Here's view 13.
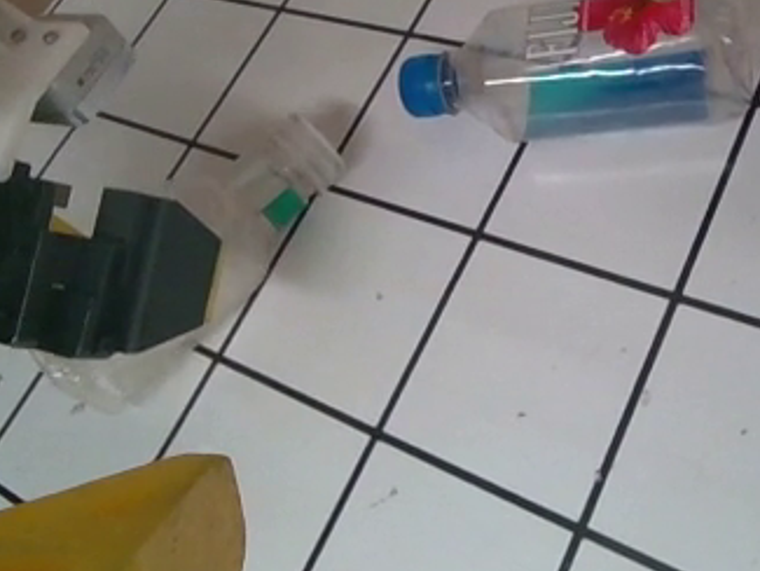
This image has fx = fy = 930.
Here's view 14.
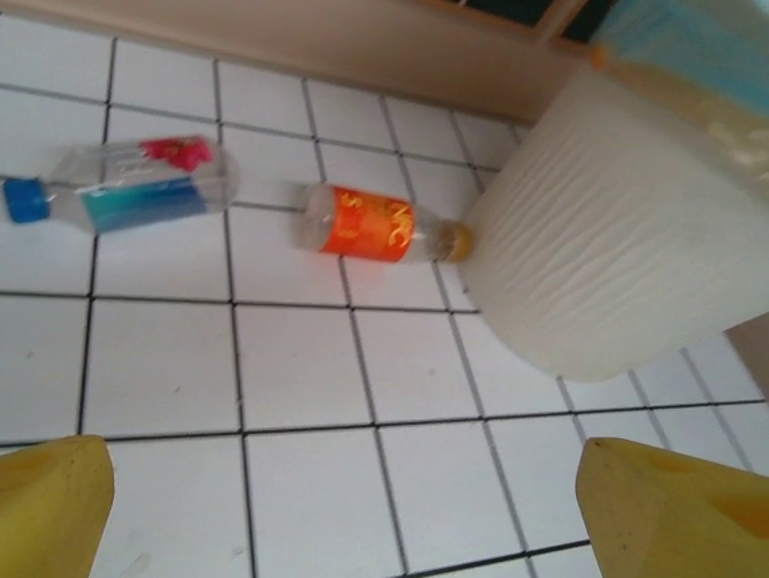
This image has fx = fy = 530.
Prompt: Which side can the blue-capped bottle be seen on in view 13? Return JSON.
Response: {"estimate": "right"}

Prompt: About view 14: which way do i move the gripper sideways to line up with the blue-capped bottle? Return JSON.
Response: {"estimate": "left"}

